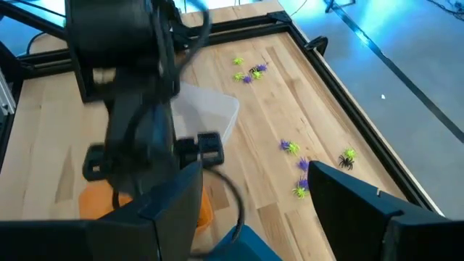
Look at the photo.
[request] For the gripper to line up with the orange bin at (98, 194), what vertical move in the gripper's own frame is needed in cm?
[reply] down by 17.6
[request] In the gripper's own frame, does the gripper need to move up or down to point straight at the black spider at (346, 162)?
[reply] down
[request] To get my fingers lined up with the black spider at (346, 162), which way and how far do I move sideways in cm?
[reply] right by 21.3
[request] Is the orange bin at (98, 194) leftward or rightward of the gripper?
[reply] left
